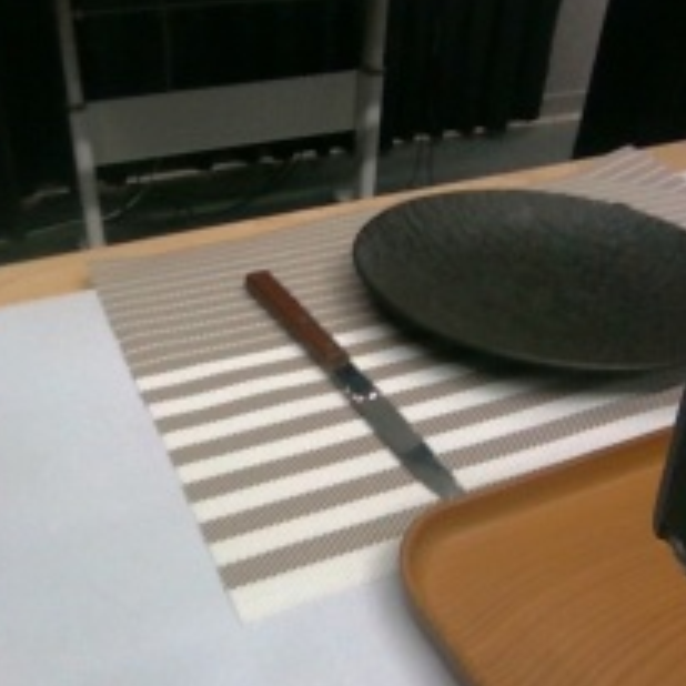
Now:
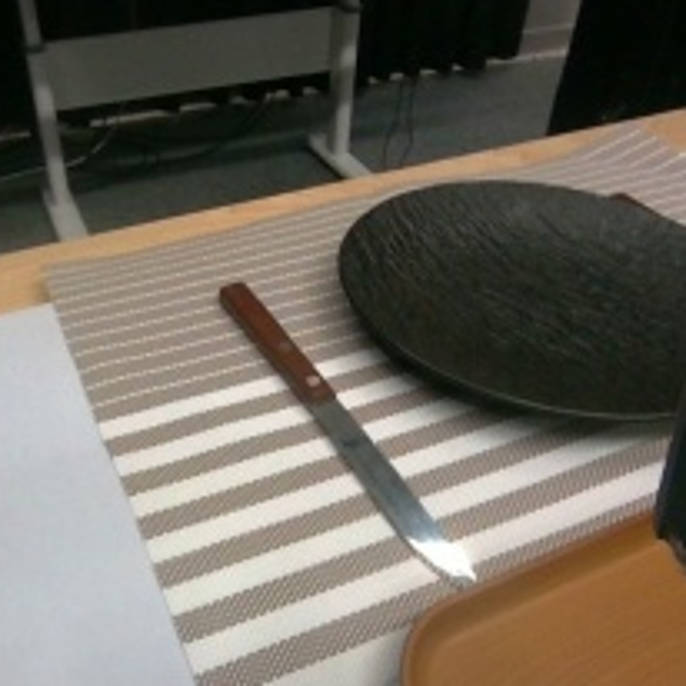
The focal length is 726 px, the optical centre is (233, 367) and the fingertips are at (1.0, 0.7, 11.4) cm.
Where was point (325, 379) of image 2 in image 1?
[340, 346]
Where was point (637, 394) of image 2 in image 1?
[627, 354]
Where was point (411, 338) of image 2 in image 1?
[421, 309]
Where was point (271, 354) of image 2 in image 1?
[292, 326]
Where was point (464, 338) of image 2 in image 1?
[469, 312]
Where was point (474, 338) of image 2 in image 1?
[479, 312]
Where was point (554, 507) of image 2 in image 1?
[548, 446]
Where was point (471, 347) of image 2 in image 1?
[476, 319]
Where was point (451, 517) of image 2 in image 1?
[451, 453]
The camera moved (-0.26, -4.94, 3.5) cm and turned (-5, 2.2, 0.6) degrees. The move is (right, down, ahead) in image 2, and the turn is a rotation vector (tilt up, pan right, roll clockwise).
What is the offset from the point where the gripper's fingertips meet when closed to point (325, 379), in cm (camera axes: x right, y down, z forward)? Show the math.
Match in image 1: (340, 346)
Lens distortion: small
Without the rotation = (340, 346) rotated by (5, -2.2, -0.6) degrees = (312, 282)
Disparity in y = 282 - 379 = -97 px
Pixels from centre = 282 - 367 = -85 px
Depth = (focal length × move down - pixels from centre × move ahead) / disparity = (726 × (-4.94) - (-85) × 3.5) / (-97) = (-3586.44 - (-297.5)) / (-97) = -3288.94 / (-97) = 33.9 cm
Right of the camera = (x - centre x) × depth / focal length = (325 - 233) × 33.9 / 726 = 4.3 cm
Down from the camera = (y - centre y) × depth / focal length = (379 - 367) × 33.9 / 726 = 0.6 cm
Offset = (right, down, depth) - fingertips = (4.3, 0.6, 33.9) - (1.0, 0.7, 11.4) = (3.3, -0.1, 22.5) cm
Between the fingers? no
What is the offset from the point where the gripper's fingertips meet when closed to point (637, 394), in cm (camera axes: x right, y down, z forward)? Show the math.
Match in image 1: (627, 354)
Lens distortion: small
Without the rotation = (627, 354) rotated by (5, -2.2, -0.6) degrees = (593, 287)
Disparity in y = 287 - 394 = -107 px
Pixels from centre = 287 - 367 = -80 px
Depth = (focal length × move down - pixels from centre × move ahead) / disparity = (726 × (-4.94) - (-80) × 3.5) / (-107) = (-3586.44 - (-280)) / (-107) = -3306.44 / (-107) = 30.9 cm
Right of the camera ≈ 17.4 cm
Down from the camera ≈ 1.2 cm
Offset = (right, down, depth) - fingertips = (17.4, 1.2, 30.9) - (1.0, 0.7, 11.4) = (16.4, 0.5, 19.5) cm
Between the fingers? no
